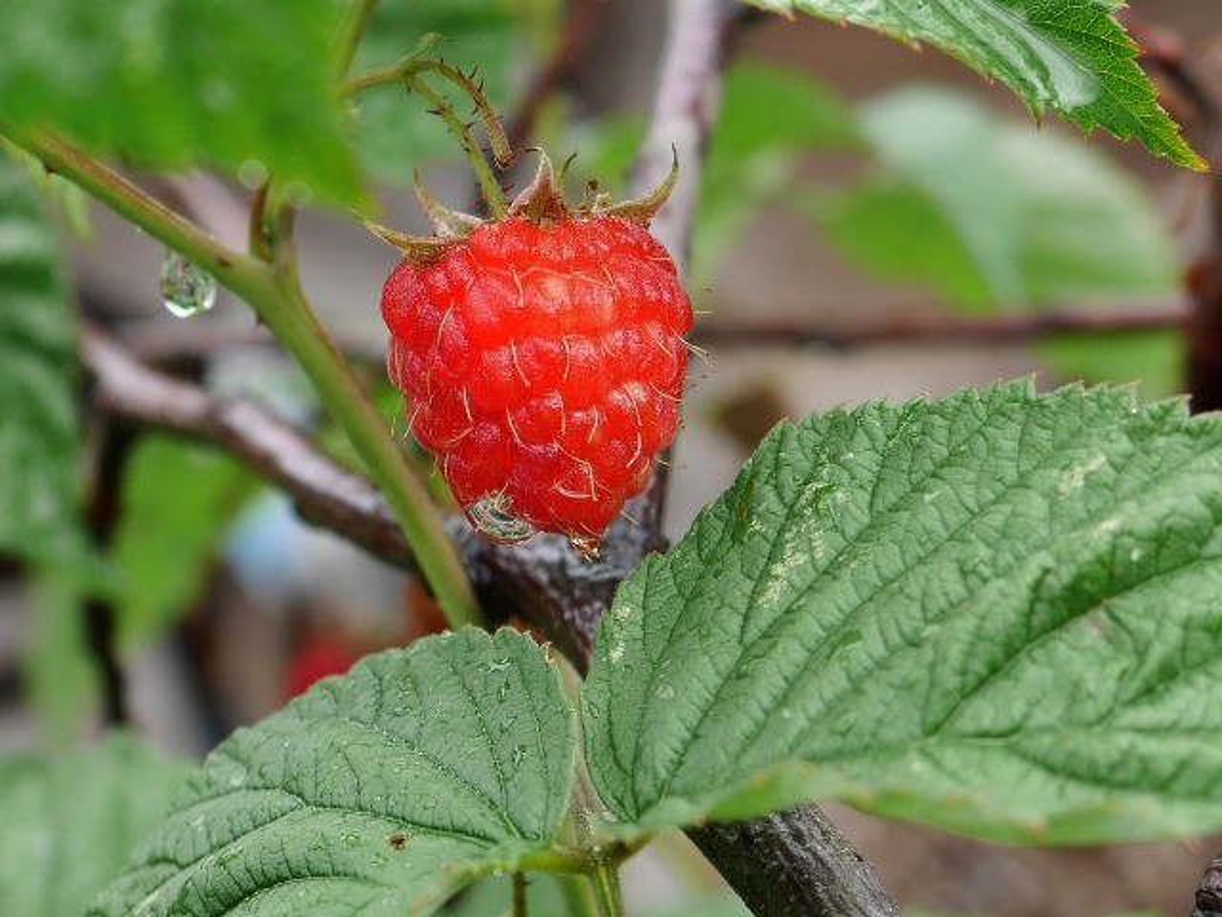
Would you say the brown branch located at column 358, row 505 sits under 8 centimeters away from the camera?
No.

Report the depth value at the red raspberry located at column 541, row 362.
12.8 centimeters.

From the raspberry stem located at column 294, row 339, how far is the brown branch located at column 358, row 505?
1.8 centimeters.

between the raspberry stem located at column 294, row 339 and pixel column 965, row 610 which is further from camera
The raspberry stem located at column 294, row 339.

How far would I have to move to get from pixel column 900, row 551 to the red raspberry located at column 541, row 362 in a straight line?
2.4 centimeters.

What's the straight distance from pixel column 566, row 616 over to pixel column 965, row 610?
3.0 centimeters.

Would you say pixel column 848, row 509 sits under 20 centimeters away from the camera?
Yes.

